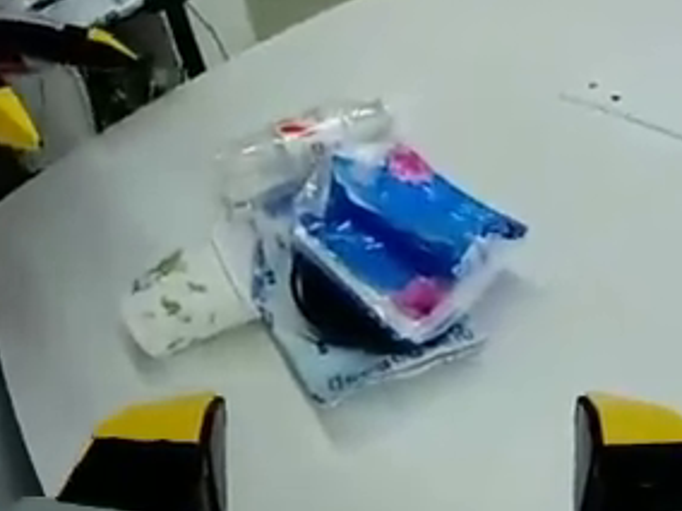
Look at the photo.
**Question:** Identify the one closer to the camera: the spot at pixel (599, 145) or the spot at pixel (8, 106).
**Answer:** The spot at pixel (8, 106), I think.

**Question:** From the camera, how far is the spot at pixel (375, 123), in cm? Roughly is fine.
**Answer:** The spot at pixel (375, 123) sits about 43 cm away.

**Question:** Need depth of the spot at pixel (6, 423) from the camera. Measure in cm. Roughly is fine.
**Answer:** Around 34 cm.

**Question:** Compare the spot at pixel (289, 401) with the spot at pixel (70, 337): which one is closer to the camera?
**Answer:** Going with the spot at pixel (289, 401).

**Question:** Can you measure the spot at pixel (289, 401) to the spot at pixel (599, 145), in cm? Roughly is fine.
**Answer:** Roughly 33 cm.

**Question:** Tell me the distance from the viewpoint to the spot at pixel (70, 113). Measure in cm. Roughly is fine.
**Answer:** Roughly 163 cm.

